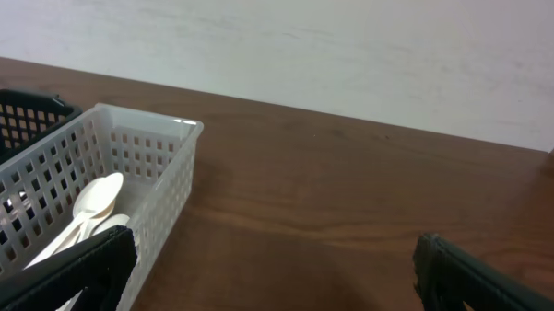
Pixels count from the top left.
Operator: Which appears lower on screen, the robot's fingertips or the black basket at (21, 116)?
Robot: the robot's fingertips
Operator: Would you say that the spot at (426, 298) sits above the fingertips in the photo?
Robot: no
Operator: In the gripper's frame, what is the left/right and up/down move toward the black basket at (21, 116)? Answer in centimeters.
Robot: left by 28.6 / down by 4.0
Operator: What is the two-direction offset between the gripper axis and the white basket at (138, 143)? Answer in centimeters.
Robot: left by 15.1 / down by 6.8
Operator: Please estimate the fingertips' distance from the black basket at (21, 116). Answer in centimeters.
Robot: 37.9
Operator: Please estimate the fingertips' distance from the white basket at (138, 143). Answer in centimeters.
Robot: 28.5
